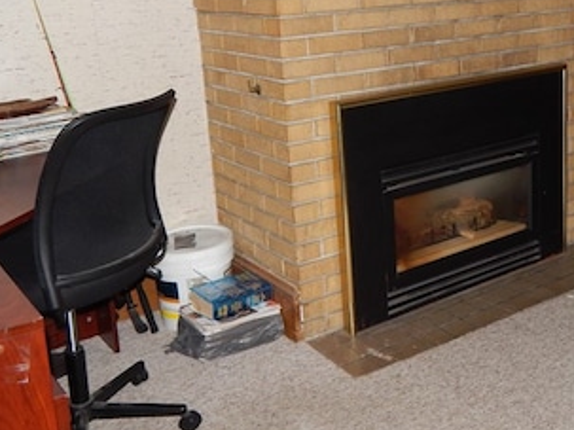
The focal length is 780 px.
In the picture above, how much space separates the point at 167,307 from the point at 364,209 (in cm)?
84

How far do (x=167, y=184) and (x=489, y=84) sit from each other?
1.37m

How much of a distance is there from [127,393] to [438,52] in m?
1.65

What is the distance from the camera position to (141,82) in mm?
3122

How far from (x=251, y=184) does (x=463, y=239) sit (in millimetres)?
915

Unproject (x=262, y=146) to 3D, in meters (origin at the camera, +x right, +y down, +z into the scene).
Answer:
(-0.09, -0.25, 2.92)

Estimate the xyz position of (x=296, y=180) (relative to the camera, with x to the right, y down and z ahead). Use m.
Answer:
(0.04, -0.12, 2.77)

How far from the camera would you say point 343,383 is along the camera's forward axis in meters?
2.63

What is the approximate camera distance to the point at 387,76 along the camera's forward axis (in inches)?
113

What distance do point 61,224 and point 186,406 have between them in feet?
2.47

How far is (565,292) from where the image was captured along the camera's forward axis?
3095 millimetres

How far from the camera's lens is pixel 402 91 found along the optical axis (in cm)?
285

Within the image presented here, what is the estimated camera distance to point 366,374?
8.76 ft

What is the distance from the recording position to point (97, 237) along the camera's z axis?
7.27ft

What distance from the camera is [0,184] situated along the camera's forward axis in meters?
2.42

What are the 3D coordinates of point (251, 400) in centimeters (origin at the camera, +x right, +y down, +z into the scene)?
(-10, 59, 260)

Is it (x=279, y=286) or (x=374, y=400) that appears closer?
(x=374, y=400)

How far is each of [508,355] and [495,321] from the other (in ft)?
0.83

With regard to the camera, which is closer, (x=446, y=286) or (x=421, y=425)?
(x=421, y=425)

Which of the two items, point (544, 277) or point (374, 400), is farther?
point (544, 277)

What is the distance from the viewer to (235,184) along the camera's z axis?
3.21 m
